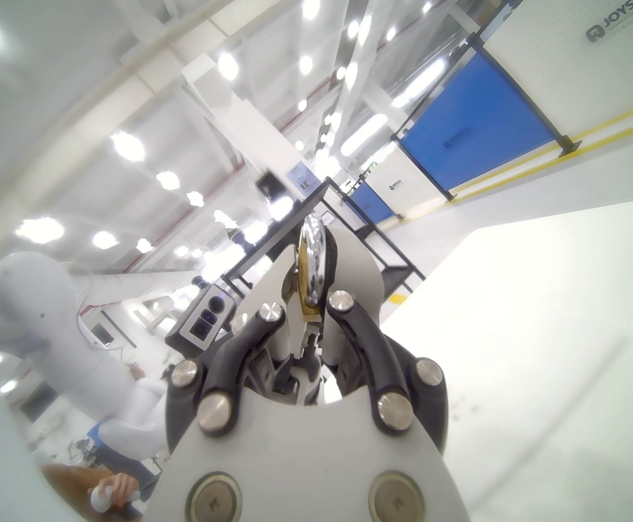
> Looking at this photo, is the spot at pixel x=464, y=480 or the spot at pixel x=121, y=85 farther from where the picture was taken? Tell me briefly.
The spot at pixel x=121, y=85 is further away.
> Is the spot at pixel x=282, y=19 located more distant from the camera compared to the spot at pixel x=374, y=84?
no
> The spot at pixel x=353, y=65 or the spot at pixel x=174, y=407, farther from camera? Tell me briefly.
Probably the spot at pixel x=353, y=65.
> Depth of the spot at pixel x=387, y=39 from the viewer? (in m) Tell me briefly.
Approximately 3.99 m.
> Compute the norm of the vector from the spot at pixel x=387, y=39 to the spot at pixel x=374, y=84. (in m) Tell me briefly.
Looks like 0.77 m.
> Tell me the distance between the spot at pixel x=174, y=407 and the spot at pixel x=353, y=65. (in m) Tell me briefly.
Around 5.03 m.
